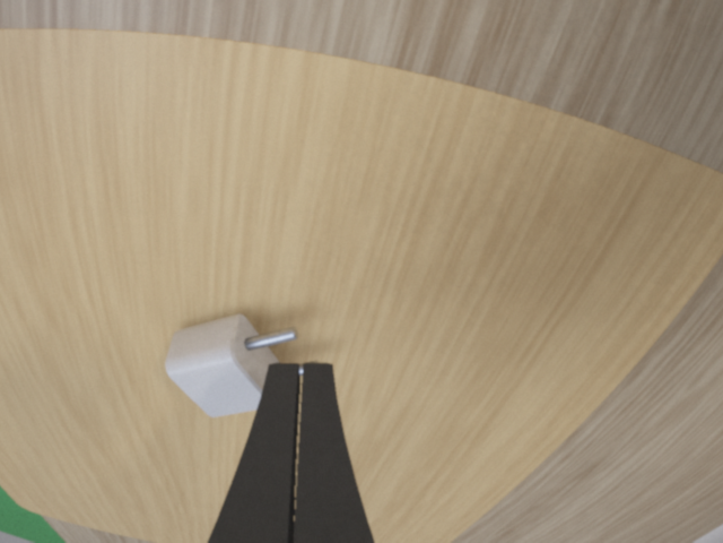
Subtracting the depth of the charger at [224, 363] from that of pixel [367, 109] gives -3.3 cm.
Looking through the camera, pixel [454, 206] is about 14.0 cm away.
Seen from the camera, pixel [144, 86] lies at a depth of 11.2 cm.
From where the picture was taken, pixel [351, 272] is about 15.6 cm away.
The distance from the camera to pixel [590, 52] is 10.8 cm.
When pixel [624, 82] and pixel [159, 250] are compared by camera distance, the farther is pixel [159, 250].
